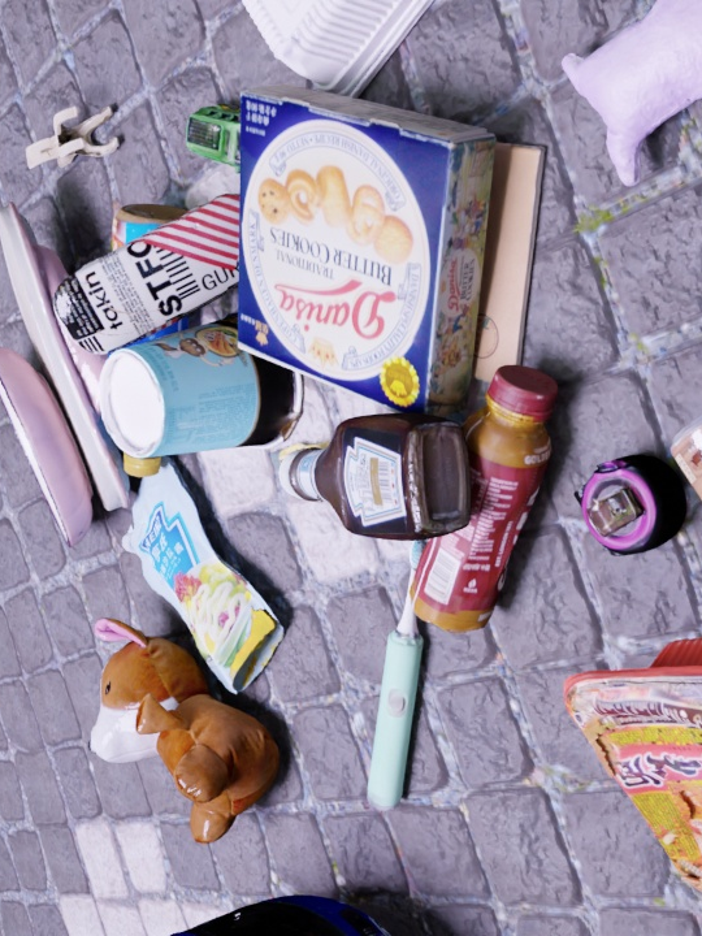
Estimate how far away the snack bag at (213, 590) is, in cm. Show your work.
Edges: (140, 484), (264, 670)
True span ≈ 18.7 cm
Apparent span = sqrt((264 - 140)^2 + (670 - 484)^2) = 224 px
Focal length ≈ 1190 px
Distance = focal length * true span / apparent span = 1190 * 18.7 / 224 = 99.3 cm
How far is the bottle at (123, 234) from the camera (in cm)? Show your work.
Edges: (144, 204), (159, 468)
True span ≈ 21.2 cm
Apparent span = sqrt((159 - 144)^2 + (468 - 204)^2) = 264 px
Distance = focal length * true span / apparent span = 1190 * 21.2 / 264 = 95.6 cm
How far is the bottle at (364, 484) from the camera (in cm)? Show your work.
Edges: (279, 476), (471, 476)
True span ≈ 12.6 cm
Apparent span = 471 - 279 = 192 px
Distance = focal length * true span / apparent span = 1190 * 12.6 / 192 = 78.1 cm
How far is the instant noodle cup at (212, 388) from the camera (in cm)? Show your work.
Edges: (99, 400), (301, 378)
True span ≈ 15.0 cm
Apparent span = sqrt((301 - 99)^2 + (400 - 378)^2) = 203 px
Distance = focal length * true span / apparent span = 1190 * 15.0 / 203 = 87.9 cm
